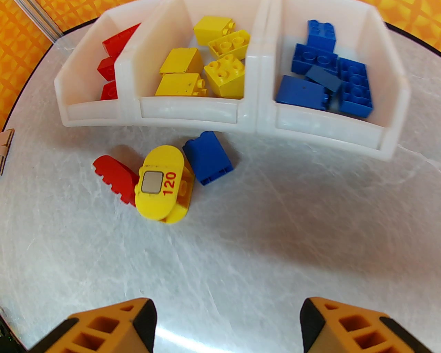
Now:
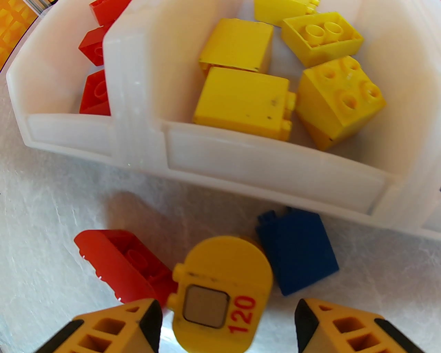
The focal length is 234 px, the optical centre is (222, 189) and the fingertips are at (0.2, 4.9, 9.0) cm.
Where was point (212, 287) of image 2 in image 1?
[155, 170]
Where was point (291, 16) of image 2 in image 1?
[212, 40]
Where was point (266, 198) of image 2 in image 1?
[186, 124]
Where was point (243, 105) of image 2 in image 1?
[176, 88]
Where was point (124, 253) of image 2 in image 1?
[120, 165]
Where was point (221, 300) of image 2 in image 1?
[159, 176]
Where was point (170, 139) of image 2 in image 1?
[142, 104]
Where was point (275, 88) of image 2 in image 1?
[191, 78]
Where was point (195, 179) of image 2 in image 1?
[153, 121]
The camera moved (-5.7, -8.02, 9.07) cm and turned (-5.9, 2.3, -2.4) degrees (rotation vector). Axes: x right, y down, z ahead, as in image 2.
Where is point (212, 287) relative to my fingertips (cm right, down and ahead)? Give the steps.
Match in image 1: (155, 170)
Lens distortion: small
Corrected for the turn = (155, 170) rotated by (5.9, -2.3, 2.4) degrees = (145, 142)
Parallax in y = 142 - 287 = -145 px
Pixels from centre = 142 - 189 = -47 px
Depth = (focal length * move down - pixels from centre * move ahead) / parallax = (234 * (-8.02) - (-47) * 9.07) / (-145) = (-1876.68 - (-426.29)) / (-145) = -1450.39 / (-145) = 10.0 cm
Right of the camera ~ -0.4 cm
Down from the camera ~ 4.5 cm
From the fingertips = (right, down, depth) - fingertips = (-0.4, 4.5, 10.0) - (0.2, 4.9, 9.0) = (-0.6, -0.4, 1.0) cm
Is that point where the fingertips would close? maybe
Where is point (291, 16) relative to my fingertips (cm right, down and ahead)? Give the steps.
Match in image 1: (212, 40)
Lens distortion: too large to triangulate
Depth by eye ~ 11.7 cm
Right of the camera ~ 4.7 cm
Down from the camera ~ -11.8 cm
From the fingertips = (right, down, depth) - fingertips = (4.7, -11.8, 11.7) - (0.2, 4.9, 9.0) = (4.5, -16.7, 2.7) cm
Is that point where the fingertips would close? no
